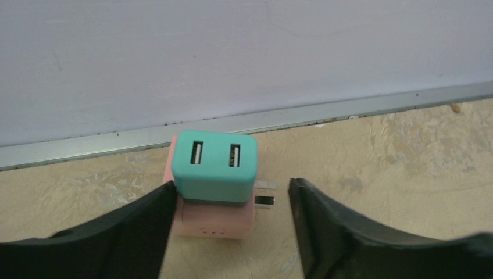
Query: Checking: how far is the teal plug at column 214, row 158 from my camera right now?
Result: about 11.5 cm
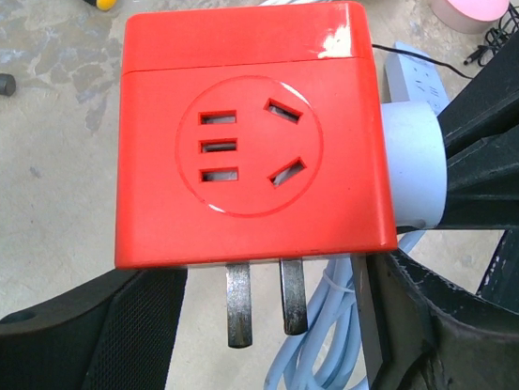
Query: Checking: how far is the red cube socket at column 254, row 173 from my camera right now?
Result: about 8.2 cm
